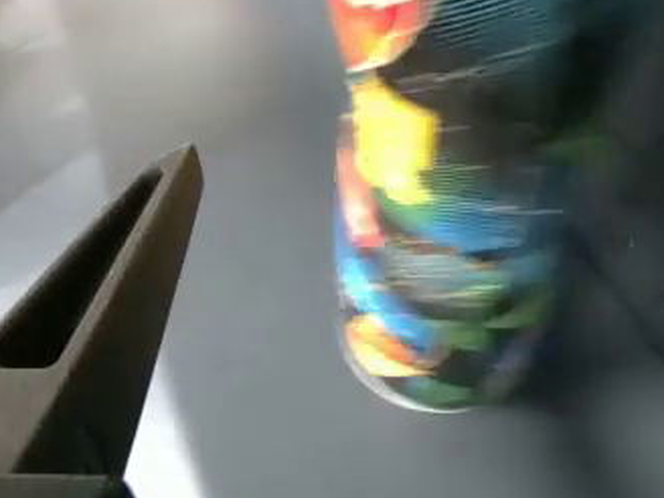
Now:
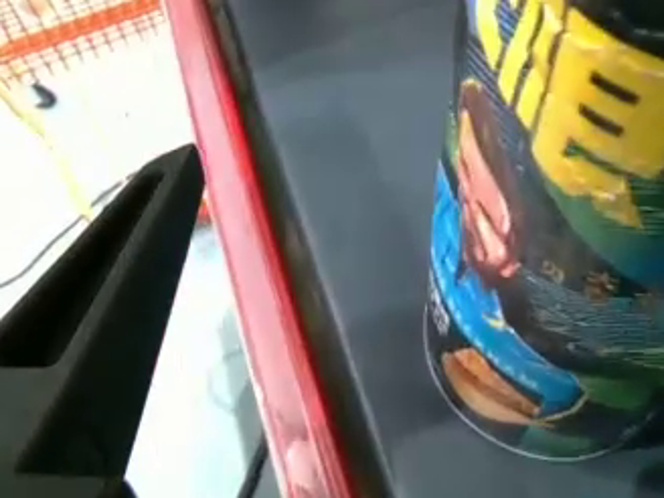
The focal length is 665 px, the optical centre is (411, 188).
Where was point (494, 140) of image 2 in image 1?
moved
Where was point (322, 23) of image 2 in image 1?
out of view
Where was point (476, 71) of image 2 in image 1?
moved
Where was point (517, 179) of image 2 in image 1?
moved
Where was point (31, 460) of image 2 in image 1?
on the gripper
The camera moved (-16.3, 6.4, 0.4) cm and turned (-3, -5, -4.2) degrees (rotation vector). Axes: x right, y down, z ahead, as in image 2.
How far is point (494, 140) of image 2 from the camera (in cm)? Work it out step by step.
Match in image 1: it moved, so can't triangulate
Estimated depth ≈ 8.8 cm
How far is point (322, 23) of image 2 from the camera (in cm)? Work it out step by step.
Match in image 1: out of view, so can't triangulate
Estimated depth ≈ 27.0 cm
